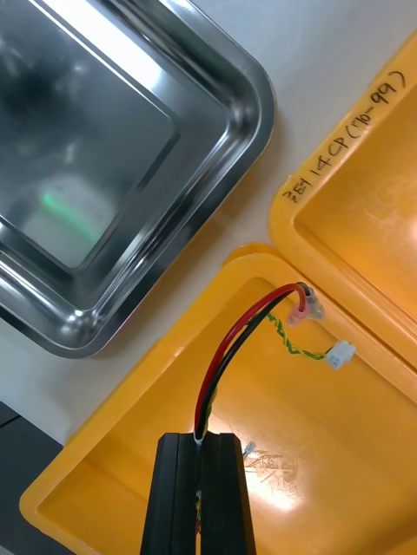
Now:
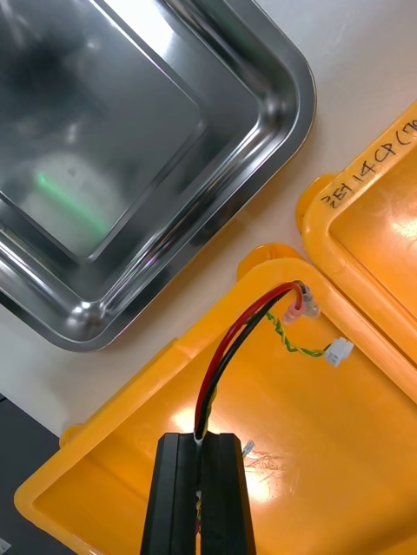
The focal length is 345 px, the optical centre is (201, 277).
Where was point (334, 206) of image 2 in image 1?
[296, 201]
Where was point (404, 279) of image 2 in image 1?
[383, 270]
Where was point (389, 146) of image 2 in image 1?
[341, 140]
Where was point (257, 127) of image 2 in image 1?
[226, 133]
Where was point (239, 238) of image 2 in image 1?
[220, 240]
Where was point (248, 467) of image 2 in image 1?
[248, 467]
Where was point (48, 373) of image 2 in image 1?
[49, 382]
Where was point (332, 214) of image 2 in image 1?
[295, 209]
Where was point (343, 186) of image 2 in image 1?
[302, 181]
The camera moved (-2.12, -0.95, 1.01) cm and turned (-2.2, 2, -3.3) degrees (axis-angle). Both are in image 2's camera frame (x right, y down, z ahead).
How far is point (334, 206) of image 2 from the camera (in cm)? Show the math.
Same point in image 1: (296, 201)
Lens distortion: small
Without the rotation = (296, 201) rotated by (2.2, -2, 3.3) degrees = (289, 193)
Parallax in x = 289 − 334 = -45 px
Pixels from centre = 289 − 201 = 88 px
Depth = (focal length × move right − pixels from centre × move ahead) / parallax = (345 × (-2.12) − 88 × 1.01) / (-45) = (-731.4 − 88.88) / (-45) = -820.28 / (-45) = 18.2 cm
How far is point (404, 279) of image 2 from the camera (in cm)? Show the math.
Same point in image 1: (383, 270)
Lens distortion: small
Without the rotation = (383, 270) rotated by (2.2, -2, 3.3) degrees = (369, 267)
Parallax in x = 369 − 404 = -35 px
Pixels from centre = 369 − 201 = 168 px
Depth = (focal length × move right − pixels from centre × move ahead) / parallax = (345 × (-2.12) − 168 × 1.01) / (-35) = (-731.4 − 169.68) / (-35) = -901.08 / (-35) = 25.7 cm
